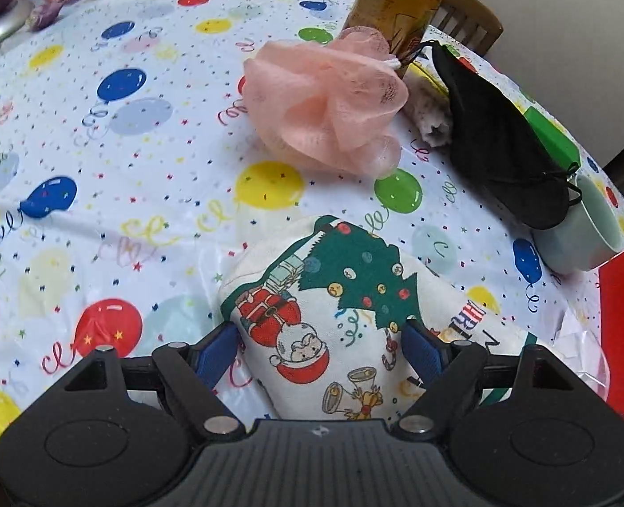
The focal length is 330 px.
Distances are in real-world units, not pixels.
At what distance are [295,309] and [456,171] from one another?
219mm

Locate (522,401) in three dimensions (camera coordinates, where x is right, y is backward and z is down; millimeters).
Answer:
(45, -56, 32)

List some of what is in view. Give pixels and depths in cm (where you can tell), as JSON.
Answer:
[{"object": "balloon-patterned tablecloth", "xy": [100, 164], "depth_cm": 18.6}, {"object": "pink mesh bath sponge", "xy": [327, 102]}, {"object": "fluffy whitish rag", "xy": [429, 112], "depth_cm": 25.7}, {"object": "black fabric mask", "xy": [500, 147], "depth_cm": 25.8}, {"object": "green sponge", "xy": [550, 133], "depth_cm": 34.9}, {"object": "pale green mug", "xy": [590, 227], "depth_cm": 20.0}]

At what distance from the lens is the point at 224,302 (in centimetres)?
14.4

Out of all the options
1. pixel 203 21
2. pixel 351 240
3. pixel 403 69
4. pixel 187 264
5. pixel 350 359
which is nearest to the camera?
pixel 350 359

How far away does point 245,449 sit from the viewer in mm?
50

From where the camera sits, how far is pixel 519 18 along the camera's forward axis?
29.14 inches

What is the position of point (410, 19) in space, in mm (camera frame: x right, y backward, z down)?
(75, -200, -179)

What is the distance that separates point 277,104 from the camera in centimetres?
17.7

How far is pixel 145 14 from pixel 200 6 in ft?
0.23

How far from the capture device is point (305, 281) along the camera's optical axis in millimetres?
139

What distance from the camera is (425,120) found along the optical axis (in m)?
0.26

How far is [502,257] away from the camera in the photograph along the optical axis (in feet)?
0.80

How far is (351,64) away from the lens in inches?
6.67

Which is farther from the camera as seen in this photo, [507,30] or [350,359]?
[507,30]

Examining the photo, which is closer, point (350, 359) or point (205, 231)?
point (350, 359)

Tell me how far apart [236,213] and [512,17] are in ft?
3.91

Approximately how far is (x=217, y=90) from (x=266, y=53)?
3.44 inches
